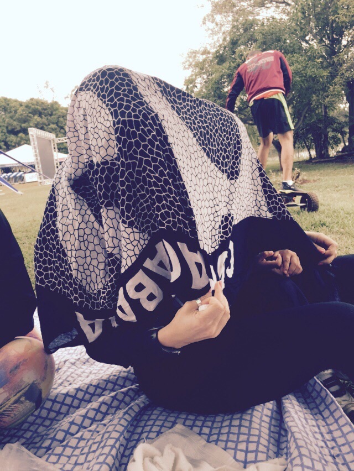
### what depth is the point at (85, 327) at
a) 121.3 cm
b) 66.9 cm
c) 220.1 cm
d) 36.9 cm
c

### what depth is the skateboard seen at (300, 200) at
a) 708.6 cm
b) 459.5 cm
b

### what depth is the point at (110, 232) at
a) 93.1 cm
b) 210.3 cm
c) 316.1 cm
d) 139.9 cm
b

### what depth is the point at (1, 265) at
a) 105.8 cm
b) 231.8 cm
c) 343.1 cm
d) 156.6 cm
b

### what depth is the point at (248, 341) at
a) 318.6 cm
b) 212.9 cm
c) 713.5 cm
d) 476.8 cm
b

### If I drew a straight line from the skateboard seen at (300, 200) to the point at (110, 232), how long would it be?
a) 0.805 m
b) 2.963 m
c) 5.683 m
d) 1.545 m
b

